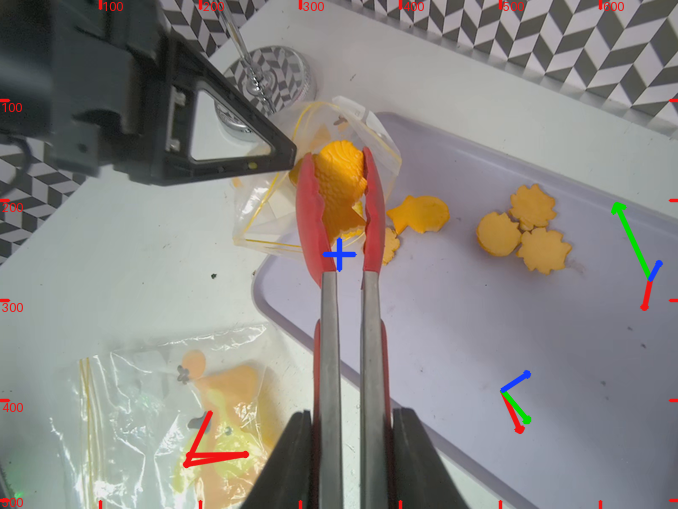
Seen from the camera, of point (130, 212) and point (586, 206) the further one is point (130, 212).
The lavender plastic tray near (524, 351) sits 25.1cm from the camera.
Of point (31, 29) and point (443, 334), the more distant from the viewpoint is point (443, 334).
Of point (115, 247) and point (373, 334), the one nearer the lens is point (373, 334).
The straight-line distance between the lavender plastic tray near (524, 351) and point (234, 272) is 29.3cm.
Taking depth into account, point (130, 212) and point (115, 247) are 4.9cm apart.
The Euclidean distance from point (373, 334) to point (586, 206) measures 30.2cm.
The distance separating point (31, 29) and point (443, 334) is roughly 30.6cm.
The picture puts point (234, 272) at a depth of 32.0cm.
